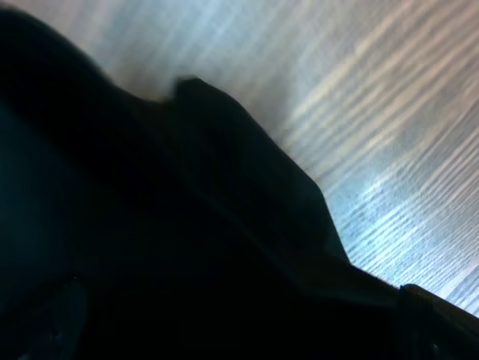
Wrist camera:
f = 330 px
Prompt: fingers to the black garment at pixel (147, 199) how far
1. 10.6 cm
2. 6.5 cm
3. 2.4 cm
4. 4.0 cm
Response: 1

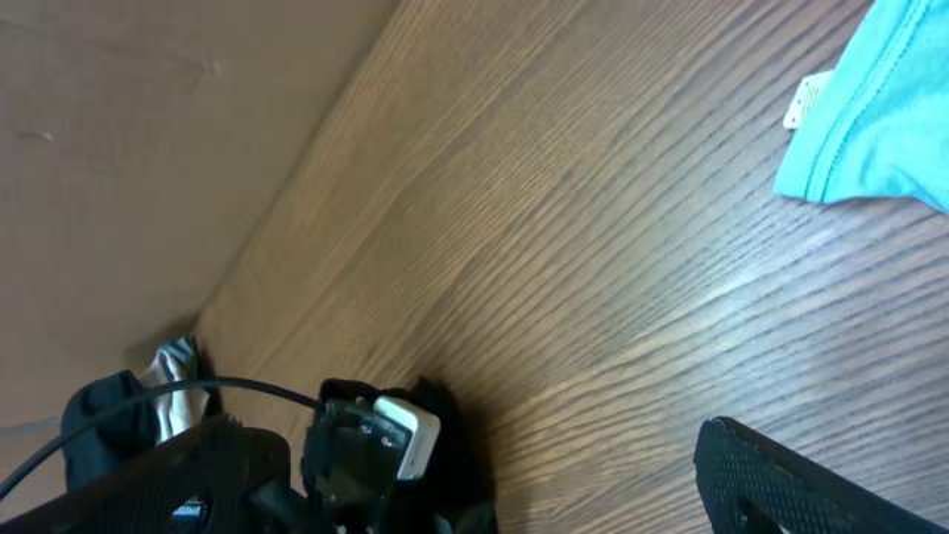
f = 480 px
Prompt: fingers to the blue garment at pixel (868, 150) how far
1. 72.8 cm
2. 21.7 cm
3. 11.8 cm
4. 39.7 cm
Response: 2

